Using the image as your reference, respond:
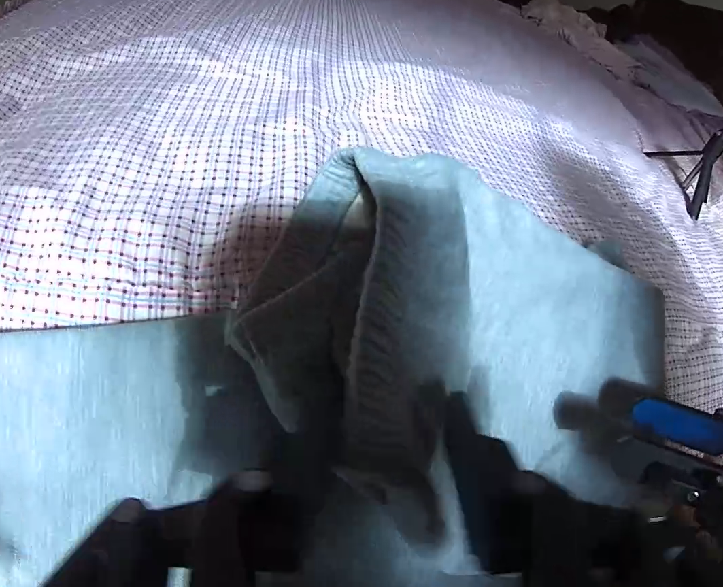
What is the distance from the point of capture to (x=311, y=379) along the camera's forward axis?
0.443 feet

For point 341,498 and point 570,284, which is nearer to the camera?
point 341,498

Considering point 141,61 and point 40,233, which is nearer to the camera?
point 40,233

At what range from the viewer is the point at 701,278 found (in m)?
0.323

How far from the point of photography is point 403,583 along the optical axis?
5.54 inches

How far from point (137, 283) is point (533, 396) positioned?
17.7cm

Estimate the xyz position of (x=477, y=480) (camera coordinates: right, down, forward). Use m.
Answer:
(0.023, 0.038, 0.076)

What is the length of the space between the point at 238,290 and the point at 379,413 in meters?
0.085

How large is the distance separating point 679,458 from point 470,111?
1.066 ft

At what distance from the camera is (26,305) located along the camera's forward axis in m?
0.136

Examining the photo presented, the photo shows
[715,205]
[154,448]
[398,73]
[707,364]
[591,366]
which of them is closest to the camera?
[154,448]

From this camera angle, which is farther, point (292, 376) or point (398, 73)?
point (398, 73)

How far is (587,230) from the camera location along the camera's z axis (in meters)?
0.273

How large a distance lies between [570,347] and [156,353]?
0.597 feet

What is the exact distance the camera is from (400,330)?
12.4cm

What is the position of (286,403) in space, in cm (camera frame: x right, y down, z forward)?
(-2.5, 3.6, 13.2)

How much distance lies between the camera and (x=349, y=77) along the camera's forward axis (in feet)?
1.067

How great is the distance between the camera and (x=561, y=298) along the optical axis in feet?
0.606

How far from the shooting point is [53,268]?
14.5cm

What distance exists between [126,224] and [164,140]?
0.072m

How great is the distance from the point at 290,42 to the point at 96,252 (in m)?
0.296

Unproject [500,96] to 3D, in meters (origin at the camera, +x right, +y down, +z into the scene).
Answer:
(0.147, -0.212, 0.393)

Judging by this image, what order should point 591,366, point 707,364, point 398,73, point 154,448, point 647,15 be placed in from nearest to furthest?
point 154,448 < point 591,366 < point 707,364 < point 398,73 < point 647,15
